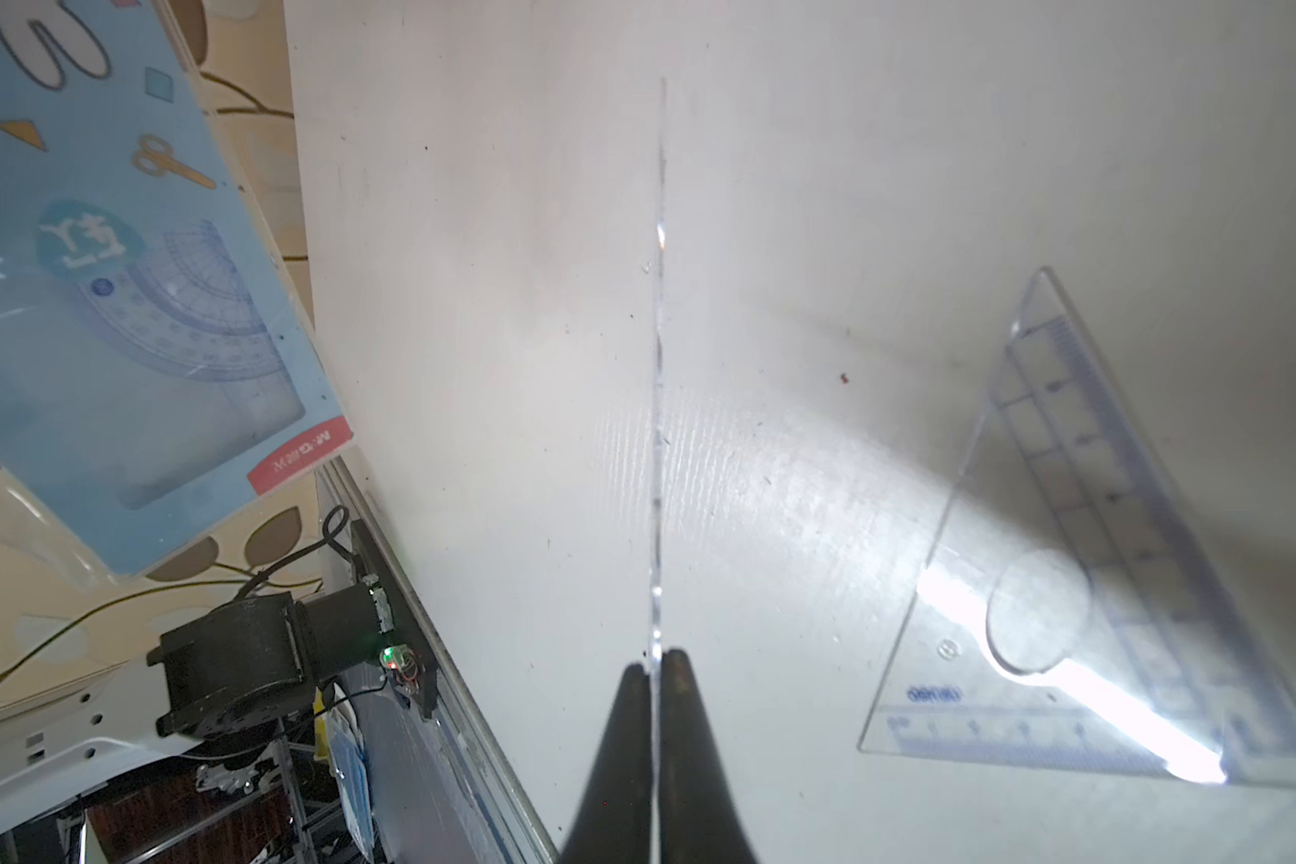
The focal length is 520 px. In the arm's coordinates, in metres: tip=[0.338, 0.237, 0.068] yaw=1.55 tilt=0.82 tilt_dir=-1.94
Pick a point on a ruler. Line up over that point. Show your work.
Ruler: at (1076, 654)
Where the gripper would land: (815, 565)
Offset right in the picture ≈ 0.054 m
Offset up in the picture ≈ 0.004 m
Picture right, in the arm's axes = (cos(yaw), sin(yaw)) = (cos(1.55), sin(1.55)) = (0.021, 1.000)
Picture up, in the arm's axes = (-sin(yaw), cos(yaw)) = (-1.000, 0.021)
Move = offset right × picture right + offset up × picture up = 0.054 × (0.021, 1.000) + 0.004 × (-1.000, 0.021) = (-0.003, 0.054) m
New position = tip + move = (0.338, 0.237) + (-0.003, 0.054) = (0.335, 0.291) m
Length of the move = √((-0.003)² + 0.054²) = 0.054 m
Already lined up (within 0.02 m)? 0.054 ≥ 0.02, so no
